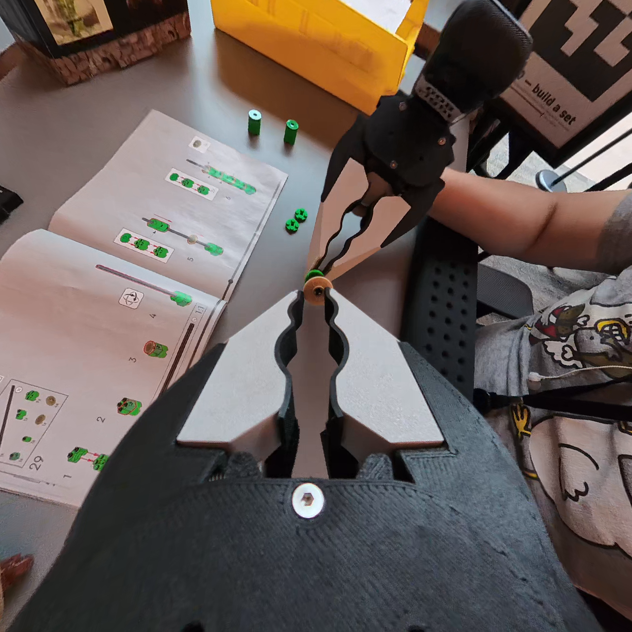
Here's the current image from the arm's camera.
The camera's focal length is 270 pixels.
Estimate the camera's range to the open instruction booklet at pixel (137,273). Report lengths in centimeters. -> About 24.9 cm.
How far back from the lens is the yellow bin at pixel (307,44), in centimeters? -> Around 36.9 cm.
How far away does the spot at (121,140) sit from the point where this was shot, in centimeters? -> Its depth is about 29.8 cm.
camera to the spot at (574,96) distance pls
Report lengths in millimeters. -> Depth: 426 mm.
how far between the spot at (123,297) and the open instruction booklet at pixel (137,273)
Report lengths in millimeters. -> Just about 27 mm.
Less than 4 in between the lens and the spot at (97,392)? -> No
